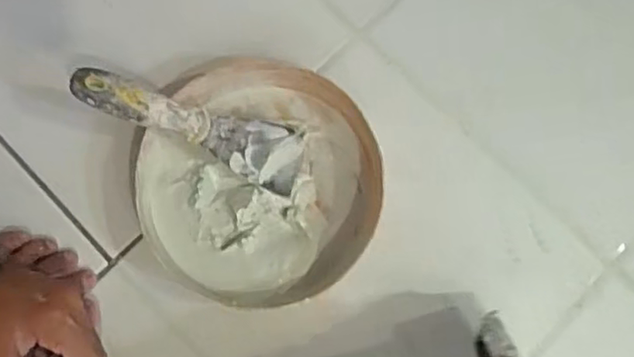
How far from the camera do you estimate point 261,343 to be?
19.29 inches

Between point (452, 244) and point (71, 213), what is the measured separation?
0.331 m

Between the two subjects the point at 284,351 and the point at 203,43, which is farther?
the point at 203,43

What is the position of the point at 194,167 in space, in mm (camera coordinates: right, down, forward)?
(-105, -10, 513)

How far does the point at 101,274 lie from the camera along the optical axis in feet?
1.658

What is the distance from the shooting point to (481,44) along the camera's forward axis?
55.0 centimetres

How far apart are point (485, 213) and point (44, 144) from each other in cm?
39.4

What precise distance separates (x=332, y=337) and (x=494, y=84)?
0.268 meters

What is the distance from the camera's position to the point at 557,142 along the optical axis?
0.531m

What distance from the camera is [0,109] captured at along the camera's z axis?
1.758ft

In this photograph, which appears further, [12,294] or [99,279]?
[99,279]

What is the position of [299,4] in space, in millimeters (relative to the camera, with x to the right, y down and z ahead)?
(-16, -161, 549)

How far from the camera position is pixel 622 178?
0.517 metres

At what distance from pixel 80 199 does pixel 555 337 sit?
0.422m

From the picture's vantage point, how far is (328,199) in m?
0.512

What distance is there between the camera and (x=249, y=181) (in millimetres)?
502

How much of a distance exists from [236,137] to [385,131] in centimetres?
13.7

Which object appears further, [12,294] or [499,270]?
[499,270]

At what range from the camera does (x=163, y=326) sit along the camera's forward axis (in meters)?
0.496

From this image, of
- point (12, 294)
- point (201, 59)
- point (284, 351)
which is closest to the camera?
point (12, 294)

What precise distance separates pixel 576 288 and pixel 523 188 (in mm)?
93

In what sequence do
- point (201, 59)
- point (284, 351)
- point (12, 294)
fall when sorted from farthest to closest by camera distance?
point (201, 59), point (284, 351), point (12, 294)

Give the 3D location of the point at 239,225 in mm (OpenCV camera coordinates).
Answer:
(-64, 39, 493)
